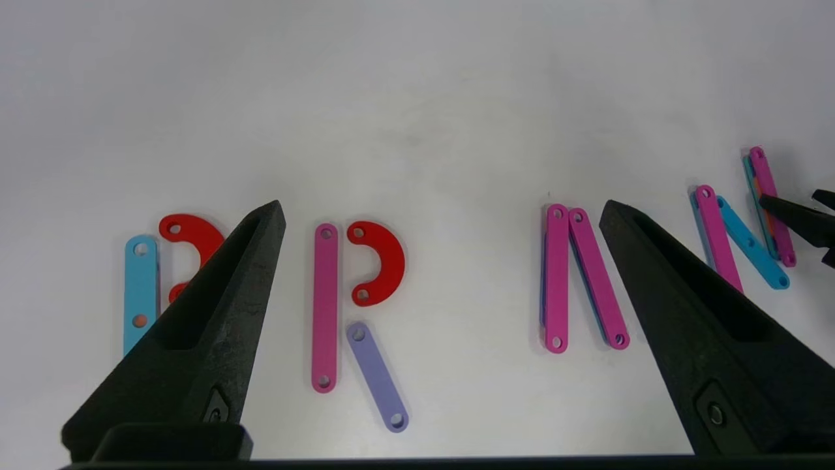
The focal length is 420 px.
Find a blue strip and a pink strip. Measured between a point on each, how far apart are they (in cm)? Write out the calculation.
Blue strip: at (740, 234), depth ≈ 42.2 cm
Pink strip: at (326, 245), depth ≈ 33.3 cm
Difference across the image ≈ 40.0 cm
Depth difference = 42.2 - 33.3 = 8.9 cm
Straight-line distance = sqrt(difference across the image^2 + depth difference^2) = sqrt(40.0^2 + 8.9^2) = 41.0 cm
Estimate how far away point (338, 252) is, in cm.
34.0
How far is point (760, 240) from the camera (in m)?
0.43
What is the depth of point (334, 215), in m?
0.35
